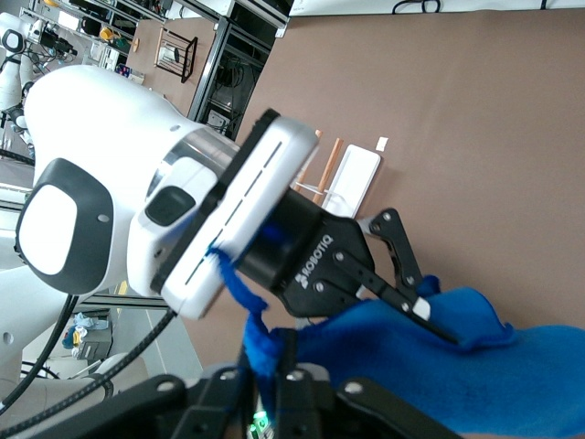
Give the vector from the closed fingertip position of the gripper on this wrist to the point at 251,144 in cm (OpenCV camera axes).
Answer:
(-1.3, -10.2, 3.0)

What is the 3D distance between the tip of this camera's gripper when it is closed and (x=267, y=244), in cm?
11.4

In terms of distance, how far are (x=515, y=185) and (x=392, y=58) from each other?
42.3cm

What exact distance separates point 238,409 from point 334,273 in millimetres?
179

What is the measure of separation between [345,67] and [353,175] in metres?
0.316

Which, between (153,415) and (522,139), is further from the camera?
(522,139)

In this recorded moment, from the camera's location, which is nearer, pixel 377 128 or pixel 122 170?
pixel 122 170

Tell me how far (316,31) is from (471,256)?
830 mm

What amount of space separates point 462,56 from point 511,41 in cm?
8.5

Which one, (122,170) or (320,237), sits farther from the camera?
(320,237)

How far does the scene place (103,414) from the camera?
9.8cm

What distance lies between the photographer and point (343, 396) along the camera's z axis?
0.107 m

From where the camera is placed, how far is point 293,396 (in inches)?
4.14

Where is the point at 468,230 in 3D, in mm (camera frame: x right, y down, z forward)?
(295, 15, 599)

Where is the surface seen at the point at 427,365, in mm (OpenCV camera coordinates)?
(91, 99, 241)

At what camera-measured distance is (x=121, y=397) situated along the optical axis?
0.347 feet

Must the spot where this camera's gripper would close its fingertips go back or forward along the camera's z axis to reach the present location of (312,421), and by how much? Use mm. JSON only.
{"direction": "back", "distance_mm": 74}

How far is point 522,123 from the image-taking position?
1.850 feet

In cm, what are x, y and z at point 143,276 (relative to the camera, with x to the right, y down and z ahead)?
(-9.2, 3.4, 21.5)

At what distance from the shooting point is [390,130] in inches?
30.39

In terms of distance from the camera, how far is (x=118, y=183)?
0.223 m

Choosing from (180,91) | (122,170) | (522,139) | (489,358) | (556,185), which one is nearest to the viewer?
(122,170)

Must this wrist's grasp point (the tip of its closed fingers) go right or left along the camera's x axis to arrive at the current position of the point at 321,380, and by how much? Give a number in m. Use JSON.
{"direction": "right", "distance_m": 0.020}

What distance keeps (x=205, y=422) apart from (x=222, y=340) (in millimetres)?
1145

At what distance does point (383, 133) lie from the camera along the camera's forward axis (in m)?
0.787

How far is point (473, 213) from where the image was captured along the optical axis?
59.8 cm

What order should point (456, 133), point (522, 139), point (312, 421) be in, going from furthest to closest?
point (456, 133) > point (522, 139) > point (312, 421)
